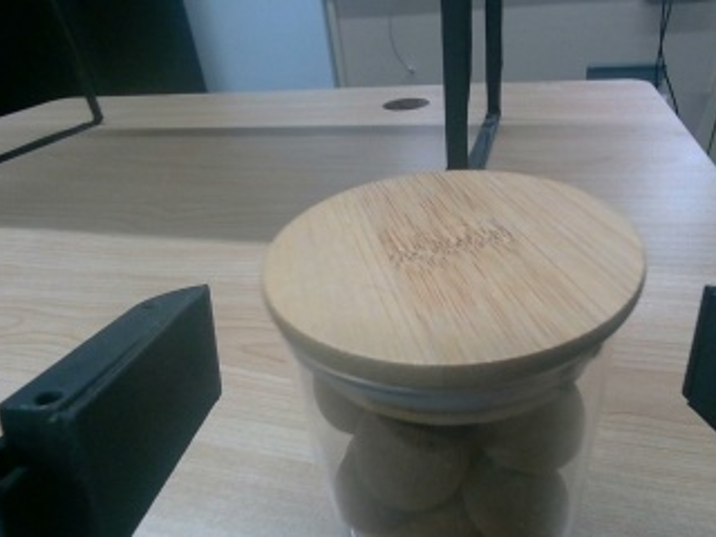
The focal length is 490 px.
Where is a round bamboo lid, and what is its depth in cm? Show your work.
Position in the image: (450, 278)
Endpoints: (265, 280), (641, 280)
Span in pixels = 641 - 265 = 376 px
True span: about 6.2 cm
Distance = focal length * true span / span in pixels = 490 * 6.2 / 376 = 8.1 cm
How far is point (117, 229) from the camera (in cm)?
31.1
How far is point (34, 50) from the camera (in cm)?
136.5
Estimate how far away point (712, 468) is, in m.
0.142
